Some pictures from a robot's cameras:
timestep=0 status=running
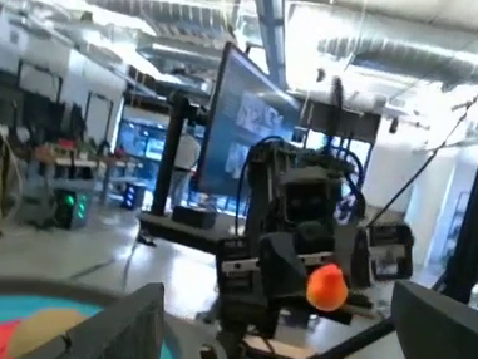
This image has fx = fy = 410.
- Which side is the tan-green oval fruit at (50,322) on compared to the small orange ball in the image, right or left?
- left
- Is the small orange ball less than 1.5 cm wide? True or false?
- false
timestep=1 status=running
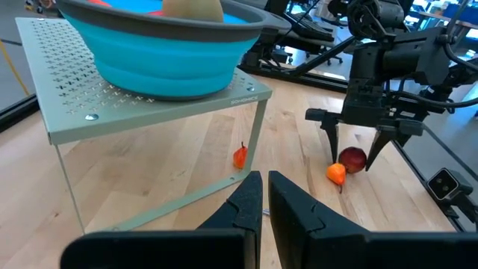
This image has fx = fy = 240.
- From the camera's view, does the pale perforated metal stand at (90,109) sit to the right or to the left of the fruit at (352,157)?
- left
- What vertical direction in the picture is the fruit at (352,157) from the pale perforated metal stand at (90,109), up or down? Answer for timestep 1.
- down
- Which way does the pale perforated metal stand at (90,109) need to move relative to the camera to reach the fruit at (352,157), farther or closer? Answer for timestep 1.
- farther
